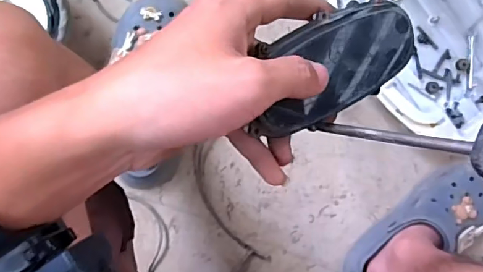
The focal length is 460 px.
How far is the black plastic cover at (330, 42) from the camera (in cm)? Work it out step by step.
Opposite edges: (252, 121), (415, 50)
Physical size ≈ 10.3 cm
Size in the image = √((415 - 252)² + (121 - 50)²) = 178 px
Depth = focal length × physical size / size in the image = 460 × 10.3 / 178 = 26.6 cm
